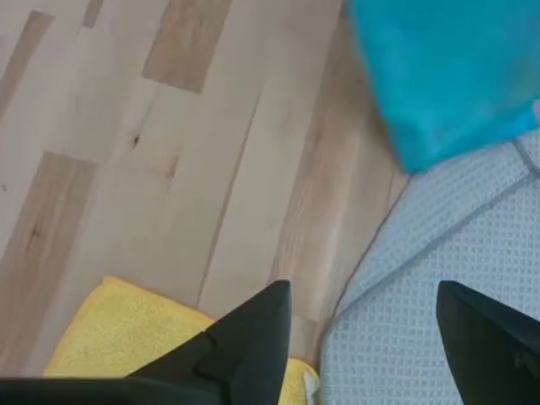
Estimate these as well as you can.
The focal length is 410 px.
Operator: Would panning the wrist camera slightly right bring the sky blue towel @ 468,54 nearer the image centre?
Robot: yes
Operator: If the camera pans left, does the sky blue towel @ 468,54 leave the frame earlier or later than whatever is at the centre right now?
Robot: earlier
